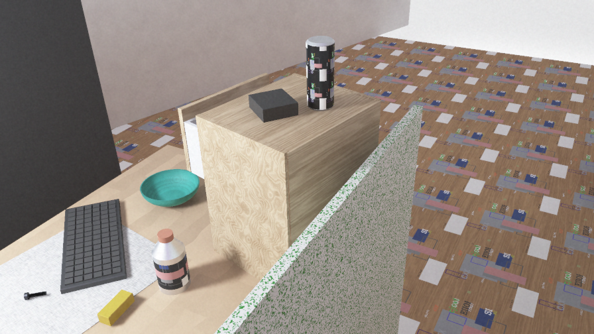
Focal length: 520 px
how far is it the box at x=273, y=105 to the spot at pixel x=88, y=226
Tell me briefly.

It comes to 58.4 centimetres.

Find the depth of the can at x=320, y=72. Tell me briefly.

95.7 centimetres from the camera.

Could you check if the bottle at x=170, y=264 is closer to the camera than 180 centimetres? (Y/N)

Y.

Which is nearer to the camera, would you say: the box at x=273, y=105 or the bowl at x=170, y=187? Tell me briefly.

The box is closest.

